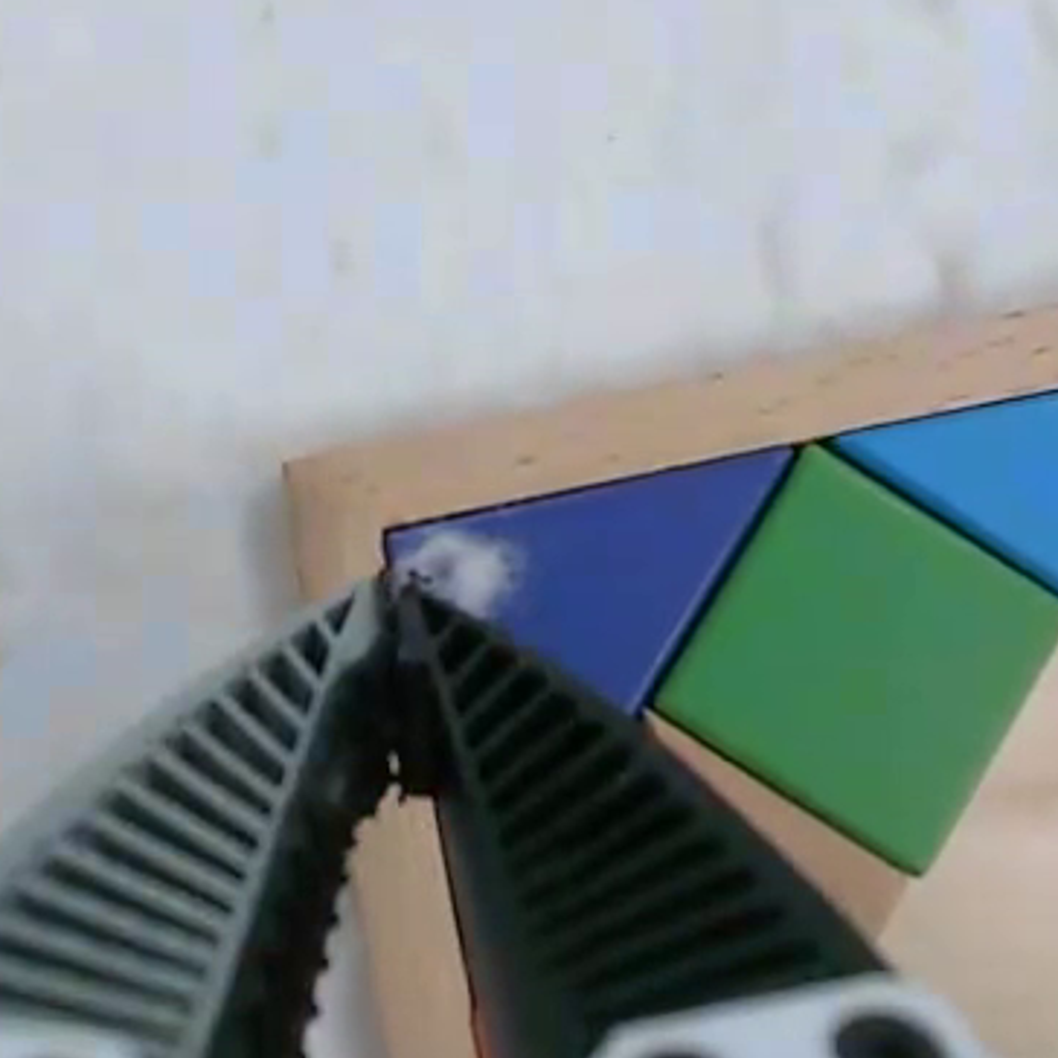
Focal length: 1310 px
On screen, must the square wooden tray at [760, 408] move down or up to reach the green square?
Down
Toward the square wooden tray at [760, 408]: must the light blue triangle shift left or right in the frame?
Left
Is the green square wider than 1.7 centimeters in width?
Yes
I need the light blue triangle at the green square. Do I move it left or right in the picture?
Left
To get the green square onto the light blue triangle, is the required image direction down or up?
Up
